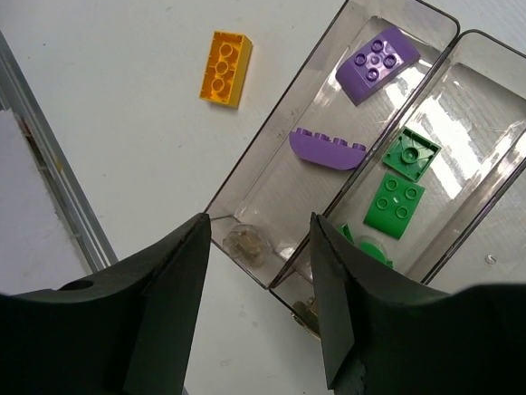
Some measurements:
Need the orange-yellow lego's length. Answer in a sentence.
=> The actual length of the orange-yellow lego is close to 0.063 m.
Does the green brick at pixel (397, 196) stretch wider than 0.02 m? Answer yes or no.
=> Yes.
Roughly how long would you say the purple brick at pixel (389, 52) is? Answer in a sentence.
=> Physically, the purple brick at pixel (389, 52) is about 0.061 m in length.
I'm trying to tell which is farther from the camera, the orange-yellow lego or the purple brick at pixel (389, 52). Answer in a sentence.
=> Looking at the orange-yellow lego and the purple brick at pixel (389, 52), the one further back is the orange-yellow lego.
